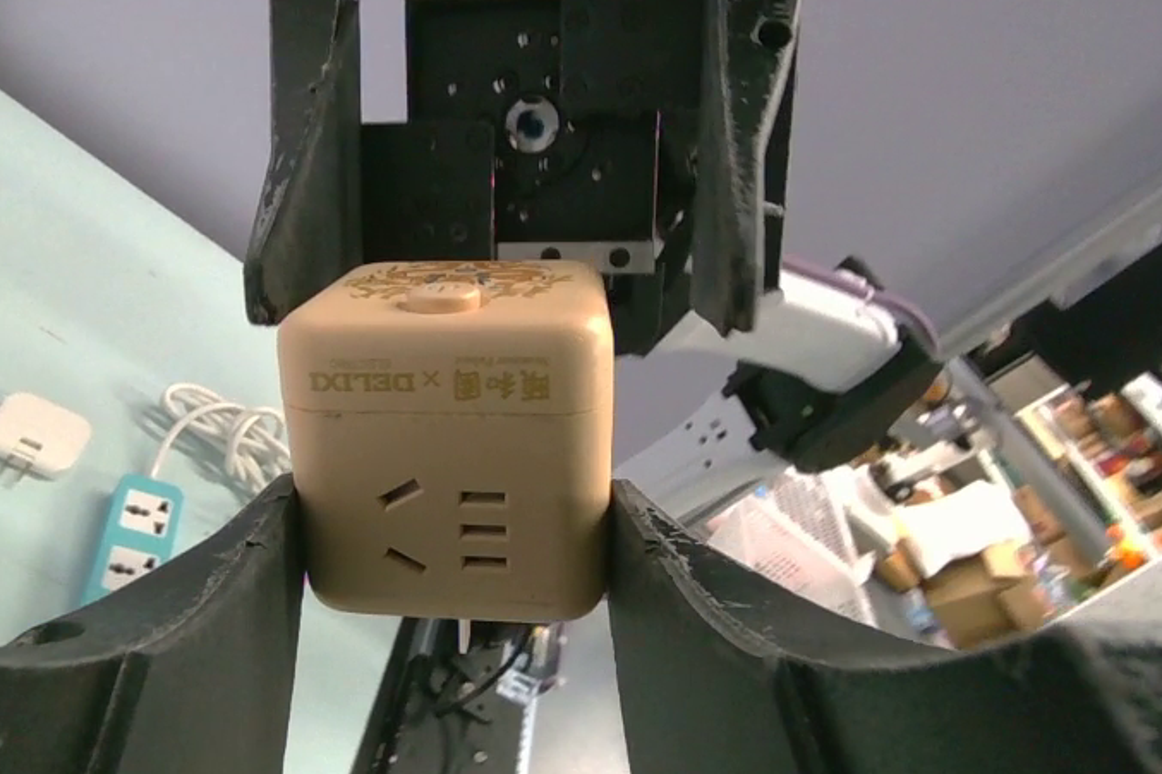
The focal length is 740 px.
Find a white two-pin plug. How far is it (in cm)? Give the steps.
Position in the image: (35, 433)
Opposite edges: (19, 472), (50, 401)
Apparent size = sqrt((50 - 19)^2 + (472 - 401)^2) = 77 px
Real size ≈ 6.0 cm
Depth = focal length * real size / apparent size = 740 * 6.0 / 77 = 57.7 cm
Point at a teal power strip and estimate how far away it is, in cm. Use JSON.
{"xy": [141, 532], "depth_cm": 53.9}
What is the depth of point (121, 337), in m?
0.676
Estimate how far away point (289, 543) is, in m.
0.106
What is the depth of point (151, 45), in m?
0.766
